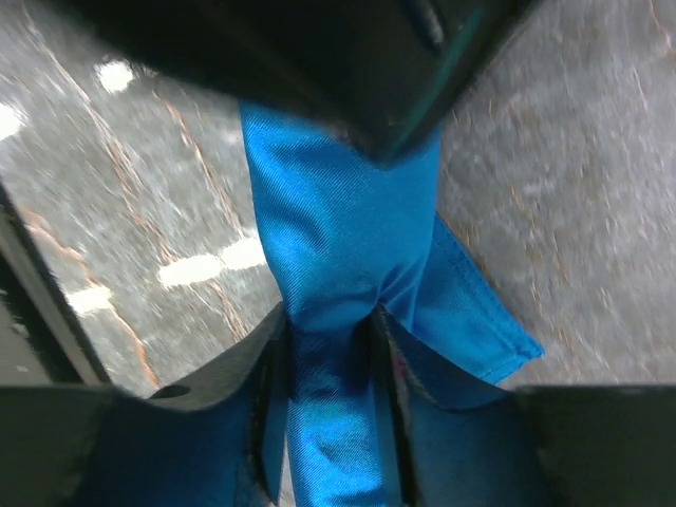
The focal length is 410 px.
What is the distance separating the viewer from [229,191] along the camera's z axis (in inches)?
5.62

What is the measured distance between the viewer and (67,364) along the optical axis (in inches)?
6.66

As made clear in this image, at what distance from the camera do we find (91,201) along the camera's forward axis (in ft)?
0.475

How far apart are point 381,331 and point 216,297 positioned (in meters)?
0.072

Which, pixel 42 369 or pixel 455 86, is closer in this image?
pixel 455 86

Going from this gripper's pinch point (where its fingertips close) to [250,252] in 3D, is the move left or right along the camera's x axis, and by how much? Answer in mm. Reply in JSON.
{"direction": "left", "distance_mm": 29}

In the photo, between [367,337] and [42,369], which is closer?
[367,337]

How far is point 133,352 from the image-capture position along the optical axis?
165 mm

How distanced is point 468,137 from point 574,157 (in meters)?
0.036

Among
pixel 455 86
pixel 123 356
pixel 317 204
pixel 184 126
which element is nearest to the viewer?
pixel 455 86

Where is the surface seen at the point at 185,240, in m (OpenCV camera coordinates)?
(-0.054, -0.005, 0.149)

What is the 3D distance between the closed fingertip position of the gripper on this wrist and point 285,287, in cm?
3.1

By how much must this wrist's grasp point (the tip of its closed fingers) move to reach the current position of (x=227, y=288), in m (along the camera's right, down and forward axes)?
(-0.039, -0.008, 0.006)

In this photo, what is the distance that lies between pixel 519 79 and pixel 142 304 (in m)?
0.154

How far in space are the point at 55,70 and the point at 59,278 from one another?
74mm

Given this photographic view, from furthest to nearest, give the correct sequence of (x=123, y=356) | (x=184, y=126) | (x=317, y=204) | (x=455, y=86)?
(x=123, y=356) → (x=184, y=126) → (x=317, y=204) → (x=455, y=86)

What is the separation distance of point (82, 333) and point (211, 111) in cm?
10.3

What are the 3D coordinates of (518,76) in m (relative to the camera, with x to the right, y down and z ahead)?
(0.057, -0.056, 0.129)

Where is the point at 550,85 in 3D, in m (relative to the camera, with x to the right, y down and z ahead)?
(0.068, -0.054, 0.129)

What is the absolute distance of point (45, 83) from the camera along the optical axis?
13.2 cm

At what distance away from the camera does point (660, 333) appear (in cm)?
15.7

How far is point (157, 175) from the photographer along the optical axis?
0.141 metres

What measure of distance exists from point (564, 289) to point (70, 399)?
0.159m

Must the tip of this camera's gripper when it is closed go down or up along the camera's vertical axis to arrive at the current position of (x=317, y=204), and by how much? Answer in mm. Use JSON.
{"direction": "up", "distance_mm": 35}

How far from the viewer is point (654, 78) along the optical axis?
0.419 ft

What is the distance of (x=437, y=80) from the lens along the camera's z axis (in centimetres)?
7.5

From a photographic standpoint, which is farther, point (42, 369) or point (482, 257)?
point (42, 369)
